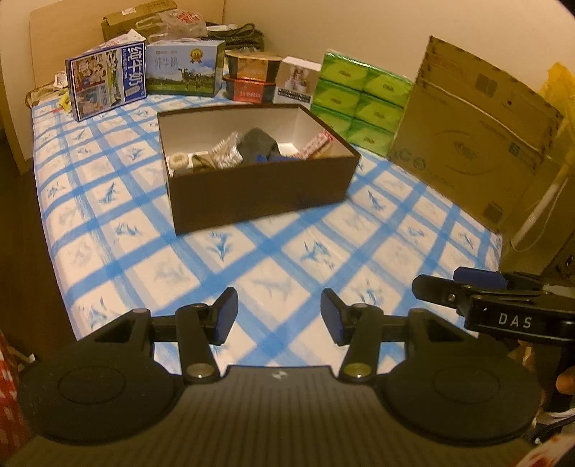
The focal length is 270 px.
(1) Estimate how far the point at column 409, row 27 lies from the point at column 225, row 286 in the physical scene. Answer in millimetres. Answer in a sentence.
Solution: The 3D distance between the point at column 225, row 286 and the point at column 409, row 27 comes to 1258 millimetres.
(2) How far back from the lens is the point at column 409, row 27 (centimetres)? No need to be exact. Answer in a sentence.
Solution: The range from the camera to the point at column 409, row 27 is 83 centimetres.
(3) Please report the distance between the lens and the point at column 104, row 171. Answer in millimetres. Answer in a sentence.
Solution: The point at column 104, row 171 sits 493 millimetres from the camera.
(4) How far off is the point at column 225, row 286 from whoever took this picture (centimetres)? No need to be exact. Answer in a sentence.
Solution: The point at column 225, row 286 has a depth from the camera of 37 centimetres.
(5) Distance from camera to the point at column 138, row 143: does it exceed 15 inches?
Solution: yep
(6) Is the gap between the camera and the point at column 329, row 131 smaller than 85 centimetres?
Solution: yep
